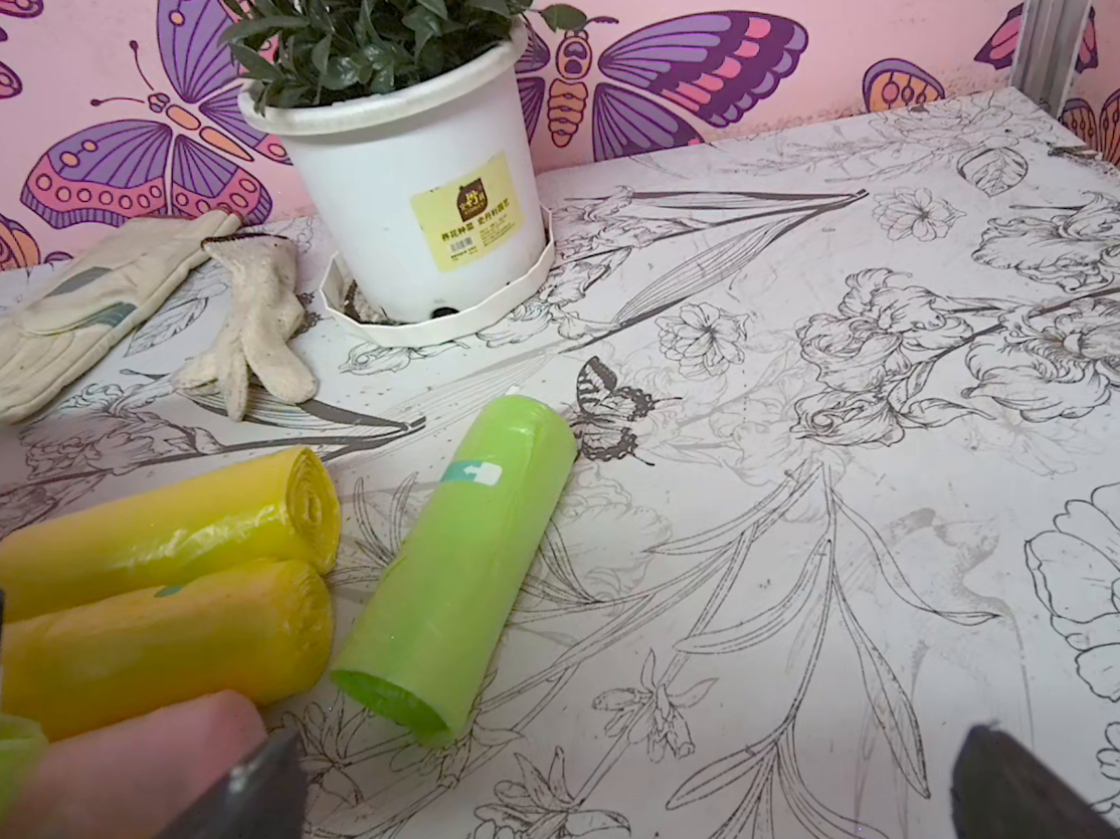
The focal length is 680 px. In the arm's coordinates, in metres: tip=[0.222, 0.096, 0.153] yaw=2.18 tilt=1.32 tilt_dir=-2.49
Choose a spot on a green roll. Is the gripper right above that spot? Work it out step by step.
Green roll: pixel (459, 570)
Where the gripper would land: below the picture
Error right in the picture ~ -0.085 m
Error up in the picture ~ 0.113 m
Picture right, in the arm's axes = (cos(yaw), sin(yaw)) = (cos(2.18), sin(2.18)) = (-0.572, 0.820)
Picture up, in the arm's axes = (-sin(yaw), cos(yaw)) = (-0.820, -0.572)
Move = error right * picture right + error up * picture up = -0.085 * (-0.572, 0.820) + 0.113 * (-0.820, -0.572) = (-0.044, -0.134) m
New position = tip + move = (0.222, 0.096) + (-0.044, -0.134) = (0.178, -0.038) m
Length of the move = sqrt((-0.044)**2 + (-0.134)**2) = 0.141 m
Lined up (within 0.02 m)? 0.141 >= 0.02, so no
